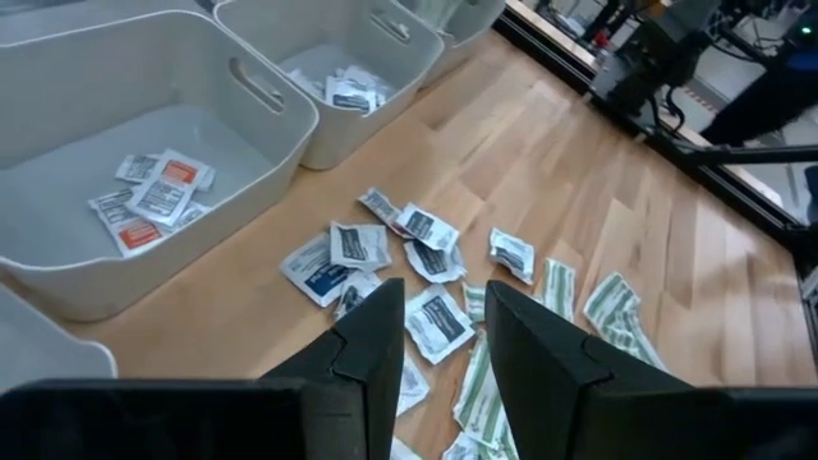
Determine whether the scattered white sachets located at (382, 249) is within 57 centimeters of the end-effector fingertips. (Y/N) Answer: Y
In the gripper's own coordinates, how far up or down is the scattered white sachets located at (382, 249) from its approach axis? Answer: down by 7.6 centimeters
